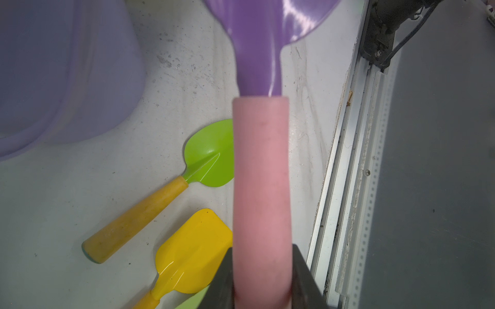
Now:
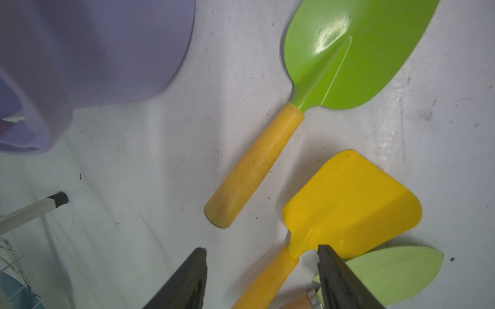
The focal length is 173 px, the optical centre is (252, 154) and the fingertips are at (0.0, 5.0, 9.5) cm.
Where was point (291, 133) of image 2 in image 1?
[177, 194]
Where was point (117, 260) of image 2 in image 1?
out of view
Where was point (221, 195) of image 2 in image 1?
[108, 231]
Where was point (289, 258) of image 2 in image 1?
[151, 299]
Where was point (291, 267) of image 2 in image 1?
[152, 307]
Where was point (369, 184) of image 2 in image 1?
[217, 231]
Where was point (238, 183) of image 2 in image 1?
[128, 222]
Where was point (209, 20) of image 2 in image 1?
[142, 115]
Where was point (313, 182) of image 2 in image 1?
[184, 229]
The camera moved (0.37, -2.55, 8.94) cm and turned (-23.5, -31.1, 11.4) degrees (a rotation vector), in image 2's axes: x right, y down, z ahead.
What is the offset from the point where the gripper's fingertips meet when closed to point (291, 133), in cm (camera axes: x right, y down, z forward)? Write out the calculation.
In image 1: (177, 194)
Lens distortion: small
With the camera's turn undone = (177, 194) rotated by (23.5, 31.1, -11.4) degrees = (278, 124)
Parallax in x = 278 - 291 = -13 px
Pixels from centre = 278 - 252 = 26 px
Depth = (focal length * move right - pixels from centre * move ahead) / parallax = (173 * 0.37 - 26 * 8.94) / (-13) = (64.01 - 232.44) / (-13) = -168.43 / (-13) = 13.0 cm
Right of the camera = (x - centre x) * depth / focal length = (291 - 252) * 13.0 / 173 = 2.9 cm
Down from the camera = (y - centre y) * depth / focal length = (133 - 154) * 13.0 / 173 = -1.6 cm
From the fingertips = (right, down, depth) - fingertips = (2.9, -1.6, 13.0) - (0.0, 5.0, 9.5) = (2.9, -6.6, 3.5) cm
Is that point where the fingertips would close? no
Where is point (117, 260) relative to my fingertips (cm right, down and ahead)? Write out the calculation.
In image 1: out of view, so can't triangulate
Estimated depth ≈ 22.7 cm
Right of the camera ≈ -17.7 cm
Down from the camera ≈ 13.1 cm
From the fingertips = (right, down, depth) - fingertips = (-17.7, 13.1, 22.7) - (0.0, 5.0, 9.5) = (-17.7, 8.1, 13.2) cm
Is that point where the fingertips would close? no
